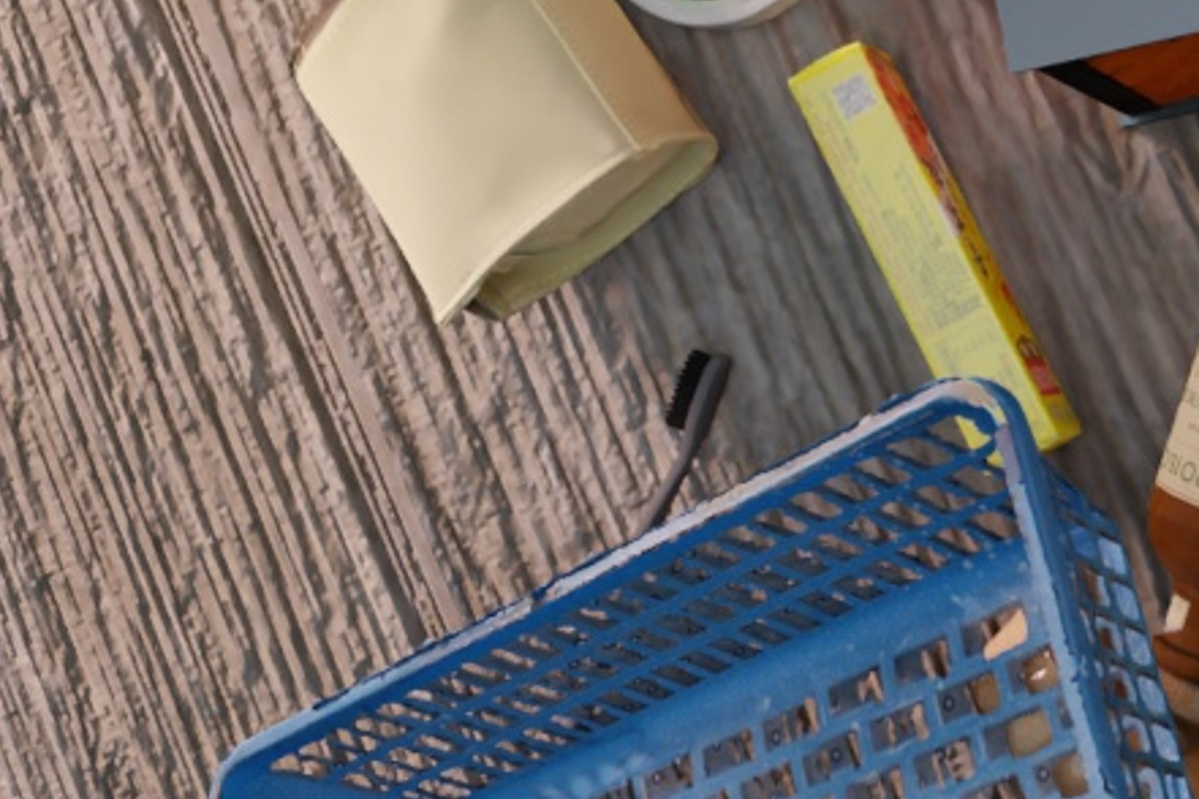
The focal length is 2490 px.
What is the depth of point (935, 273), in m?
0.812
